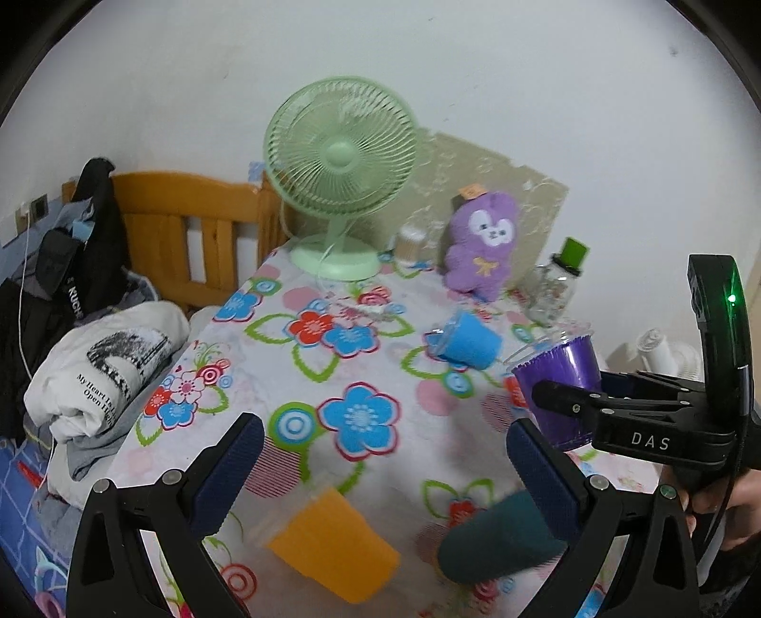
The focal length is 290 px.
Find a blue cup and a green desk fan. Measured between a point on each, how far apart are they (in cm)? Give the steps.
Blue cup: at (466, 342), depth ~ 35.1 cm
Green desk fan: at (342, 142), depth ~ 31.3 cm
Difference across the image ~ 29.6 cm
Depth difference = 35.1 - 31.3 = 3.8 cm
Straight-line distance = sqrt(difference across the image**2 + depth difference**2) = sqrt(29.6**2 + 3.8**2) = 29.8 cm
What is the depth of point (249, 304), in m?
0.383
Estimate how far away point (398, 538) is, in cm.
19.4
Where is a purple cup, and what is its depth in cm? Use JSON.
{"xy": [569, 361], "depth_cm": 16.2}
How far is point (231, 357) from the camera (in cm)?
30.3
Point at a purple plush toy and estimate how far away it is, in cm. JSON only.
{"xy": [482, 228], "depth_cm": 50.2}
